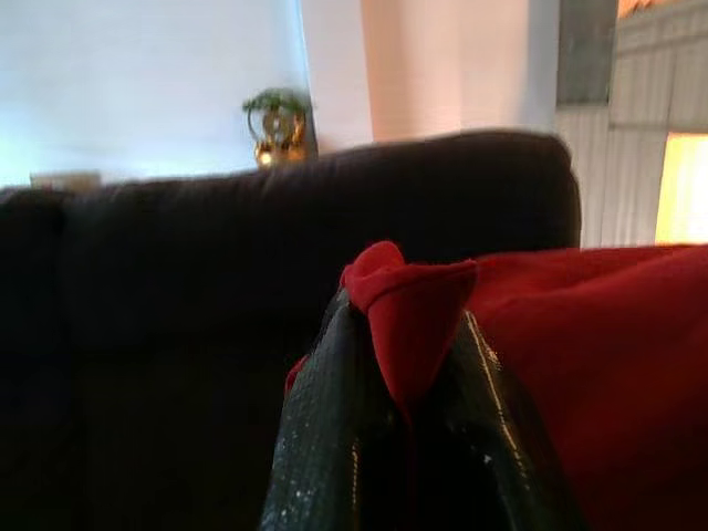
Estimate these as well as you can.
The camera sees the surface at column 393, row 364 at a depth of 0.061 metres.
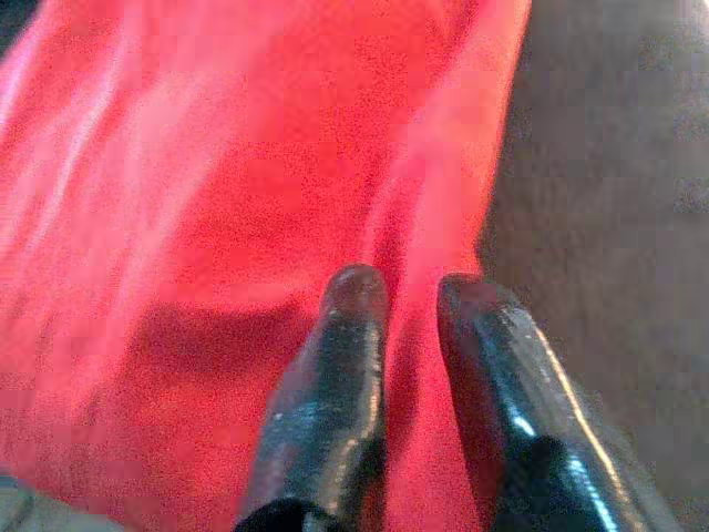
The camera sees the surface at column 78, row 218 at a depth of 0.154 metres.
